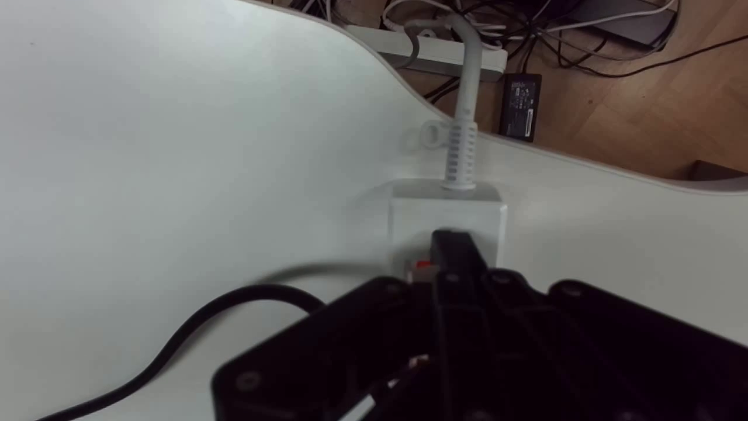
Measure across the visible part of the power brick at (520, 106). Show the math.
Real span ≈ 7.3 cm
Opposite edges: (501, 105), (538, 108)
Span in pixels = √((538 - 501)² + (108 - 105)²) = 37 px
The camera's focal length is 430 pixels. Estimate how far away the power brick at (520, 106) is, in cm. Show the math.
Depth = focal length · real span / span in pixels = 430 · 7.3 / 37 = 84.8 cm
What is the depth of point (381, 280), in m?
0.122
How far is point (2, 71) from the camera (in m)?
0.206
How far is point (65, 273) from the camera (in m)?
0.240
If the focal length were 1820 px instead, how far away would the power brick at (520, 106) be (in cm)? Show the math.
Depth = focal length · real span / span in pixels = 1820 · 7.3 / 37 = 359.1 cm
